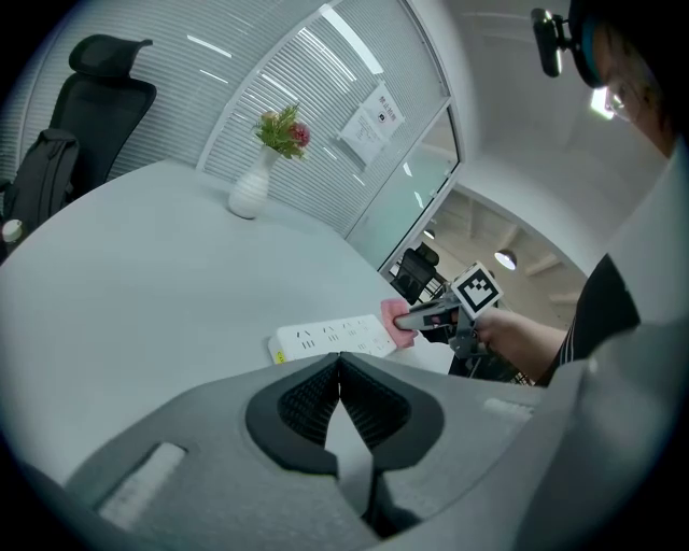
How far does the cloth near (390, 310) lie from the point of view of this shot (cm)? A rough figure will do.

Depth: 32 cm.

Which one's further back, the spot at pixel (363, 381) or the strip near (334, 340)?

The more distant is the strip near (334, 340).

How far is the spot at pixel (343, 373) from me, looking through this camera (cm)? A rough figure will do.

9 cm from the camera.

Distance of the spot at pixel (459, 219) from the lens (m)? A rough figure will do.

3.92 m or so.

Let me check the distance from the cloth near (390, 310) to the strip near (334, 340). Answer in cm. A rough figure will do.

roughly 16 cm

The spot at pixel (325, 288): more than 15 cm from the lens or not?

Yes.

